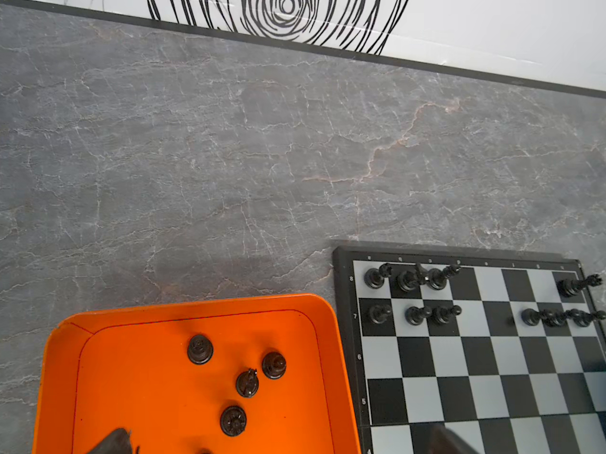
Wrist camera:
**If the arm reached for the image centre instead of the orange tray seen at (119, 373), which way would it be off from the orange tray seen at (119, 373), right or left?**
right

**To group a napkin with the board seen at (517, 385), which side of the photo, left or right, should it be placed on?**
right

